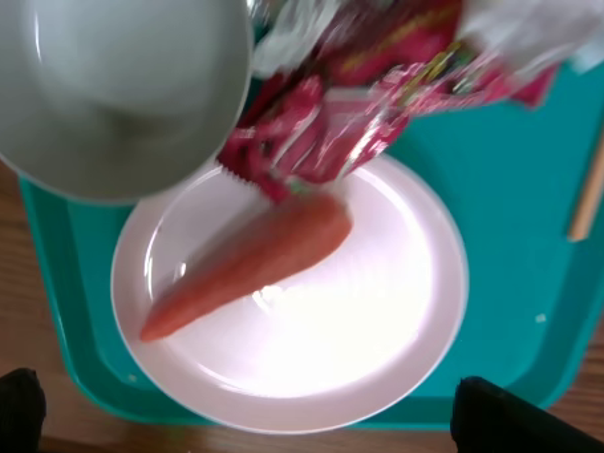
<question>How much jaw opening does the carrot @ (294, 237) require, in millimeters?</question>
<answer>31 millimeters</answer>
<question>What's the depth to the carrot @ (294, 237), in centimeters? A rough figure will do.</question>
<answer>20 centimeters</answer>
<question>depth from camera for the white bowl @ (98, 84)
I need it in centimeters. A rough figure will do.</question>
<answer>20 centimeters</answer>
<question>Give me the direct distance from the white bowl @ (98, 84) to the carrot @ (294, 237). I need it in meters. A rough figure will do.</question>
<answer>0.12 meters</answer>
